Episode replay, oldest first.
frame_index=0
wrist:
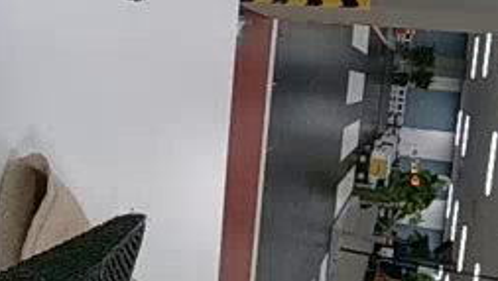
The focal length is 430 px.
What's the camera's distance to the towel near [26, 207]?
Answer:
Approx. 34.3 centimeters
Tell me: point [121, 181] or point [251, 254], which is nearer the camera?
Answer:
Point [121, 181]
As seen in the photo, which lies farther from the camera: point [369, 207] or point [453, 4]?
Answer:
Point [369, 207]
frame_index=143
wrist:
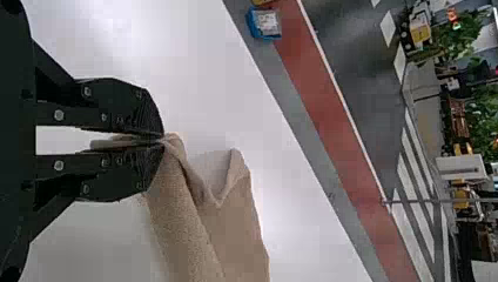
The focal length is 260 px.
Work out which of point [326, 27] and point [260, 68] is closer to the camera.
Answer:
Point [260, 68]
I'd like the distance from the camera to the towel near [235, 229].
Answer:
Approx. 38.9 centimeters
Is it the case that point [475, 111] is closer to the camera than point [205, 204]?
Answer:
No
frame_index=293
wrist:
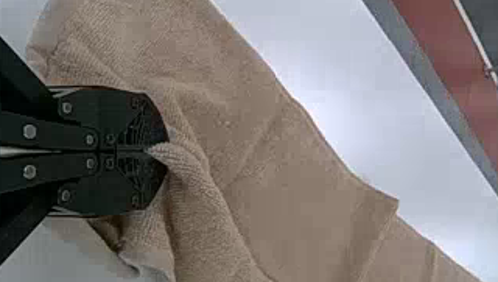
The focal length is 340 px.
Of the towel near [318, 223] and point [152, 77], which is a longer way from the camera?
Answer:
The towel near [318, 223]
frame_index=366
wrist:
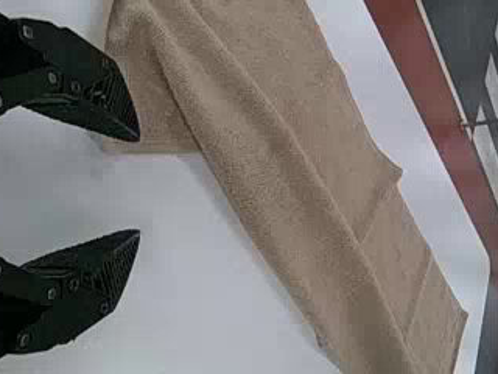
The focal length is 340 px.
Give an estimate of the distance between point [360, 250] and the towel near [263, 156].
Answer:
Approx. 15.8 centimeters
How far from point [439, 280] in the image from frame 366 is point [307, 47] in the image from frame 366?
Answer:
Approx. 47.5 centimeters
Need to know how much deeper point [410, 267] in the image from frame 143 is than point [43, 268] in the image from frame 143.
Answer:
Approx. 349.0 centimeters
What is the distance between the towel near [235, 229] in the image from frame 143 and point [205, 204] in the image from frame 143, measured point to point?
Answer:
Approx. 7.1 centimeters
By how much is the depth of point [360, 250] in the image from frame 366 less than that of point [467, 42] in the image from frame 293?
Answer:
239.3 centimeters
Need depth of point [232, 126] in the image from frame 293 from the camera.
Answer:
Approx. 30.1 centimeters
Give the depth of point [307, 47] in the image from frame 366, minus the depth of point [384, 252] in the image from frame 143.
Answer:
-268.1 centimeters
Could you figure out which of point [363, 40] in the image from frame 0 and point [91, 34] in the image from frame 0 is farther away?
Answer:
Point [363, 40] in the image from frame 0
